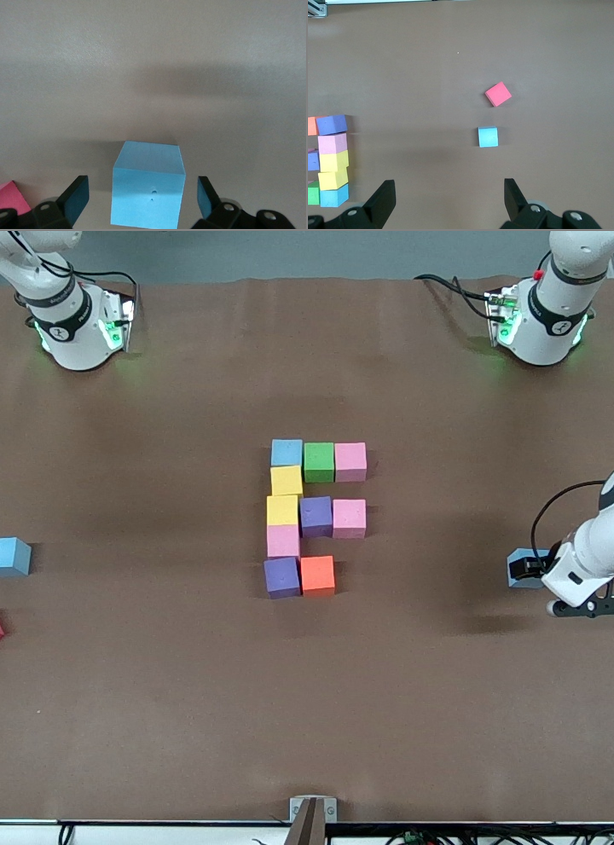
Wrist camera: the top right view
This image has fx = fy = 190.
Where along the depth axis is the loose light blue cube at [487, 137], counting from the camera? Measure in inches. A rough figure will do. Format: JSON
Answer: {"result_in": 24}
how far is it the loose light blue cube at [487, 137] to the red cube at [497, 93]
Measure in inches. A rough figure will do. Format: JSON
Answer: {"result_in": 6}
